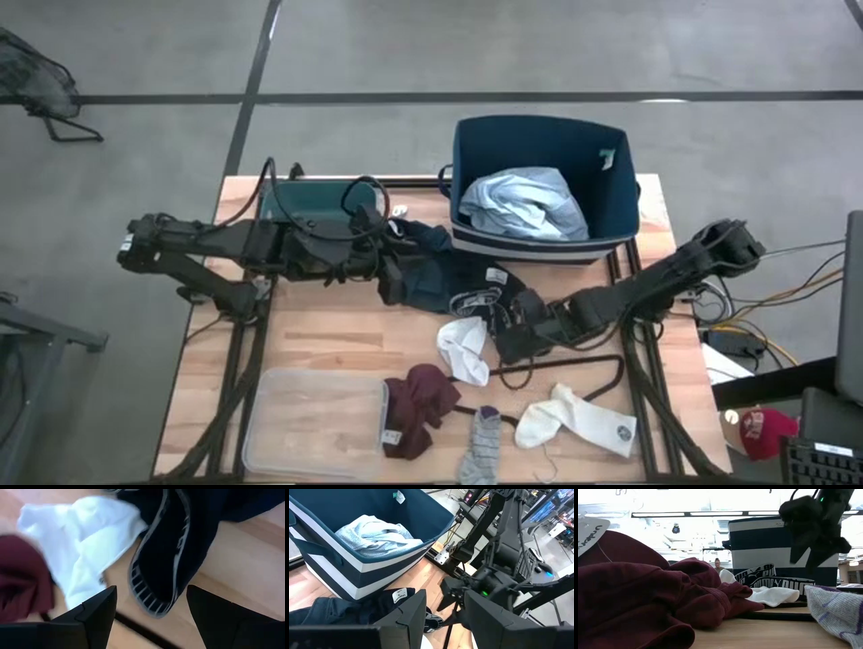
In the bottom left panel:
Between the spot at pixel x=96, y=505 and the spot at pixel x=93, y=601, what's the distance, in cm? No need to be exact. 15cm
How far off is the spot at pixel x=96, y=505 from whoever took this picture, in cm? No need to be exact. 18cm
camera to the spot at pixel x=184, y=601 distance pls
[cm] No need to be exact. 17cm
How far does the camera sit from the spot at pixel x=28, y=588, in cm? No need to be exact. 21cm
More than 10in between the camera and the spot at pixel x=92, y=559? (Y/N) N
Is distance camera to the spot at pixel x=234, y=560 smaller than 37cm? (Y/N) Y
